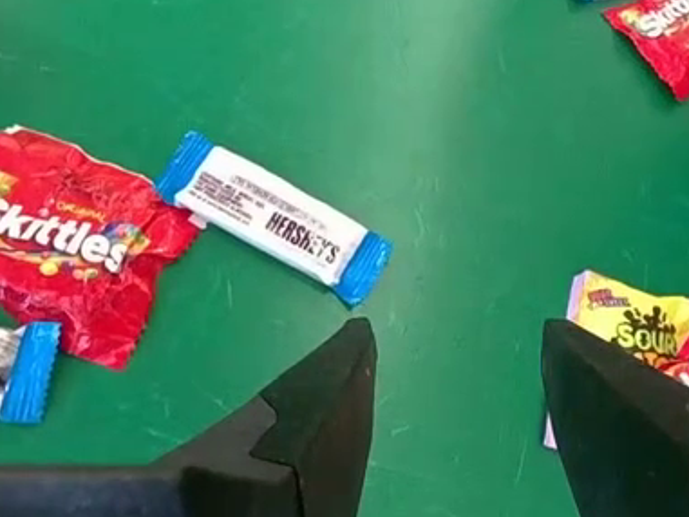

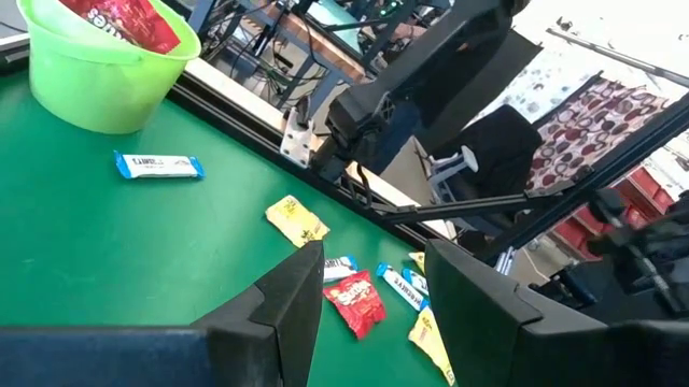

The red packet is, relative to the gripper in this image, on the left.
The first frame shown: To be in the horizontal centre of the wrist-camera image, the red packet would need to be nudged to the right.
